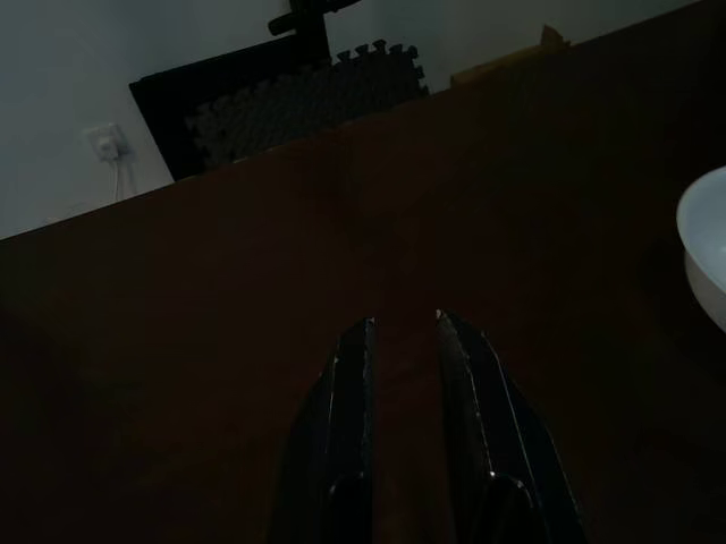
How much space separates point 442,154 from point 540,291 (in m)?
0.158

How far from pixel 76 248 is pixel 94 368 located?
124mm

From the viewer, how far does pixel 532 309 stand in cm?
25.6

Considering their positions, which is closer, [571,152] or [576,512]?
[576,512]

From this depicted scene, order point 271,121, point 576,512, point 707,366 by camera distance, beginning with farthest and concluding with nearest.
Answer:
point 271,121
point 707,366
point 576,512

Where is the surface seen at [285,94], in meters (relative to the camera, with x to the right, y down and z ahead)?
(-0.170, -0.372, 0.978)

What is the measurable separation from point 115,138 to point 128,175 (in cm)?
9.6

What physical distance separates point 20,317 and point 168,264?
9.7 cm

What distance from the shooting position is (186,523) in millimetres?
198

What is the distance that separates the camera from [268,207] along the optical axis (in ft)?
1.153

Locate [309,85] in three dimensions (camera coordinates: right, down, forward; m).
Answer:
(-0.121, -0.397, 0.991)

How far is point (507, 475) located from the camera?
6.5cm

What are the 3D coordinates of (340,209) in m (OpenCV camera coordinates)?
(-0.018, -0.045, 0.342)

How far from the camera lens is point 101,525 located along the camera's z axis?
20.1 cm

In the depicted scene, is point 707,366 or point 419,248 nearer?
point 707,366

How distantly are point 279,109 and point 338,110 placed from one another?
13.0 cm

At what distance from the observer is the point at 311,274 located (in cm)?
29.6

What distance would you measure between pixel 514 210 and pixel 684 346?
13.3cm

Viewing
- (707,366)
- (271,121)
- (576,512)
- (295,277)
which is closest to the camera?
(576,512)

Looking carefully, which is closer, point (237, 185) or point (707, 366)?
point (707, 366)

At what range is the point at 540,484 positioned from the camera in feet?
0.210

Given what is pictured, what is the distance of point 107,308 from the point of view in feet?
0.973

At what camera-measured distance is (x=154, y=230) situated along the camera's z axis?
0.347m
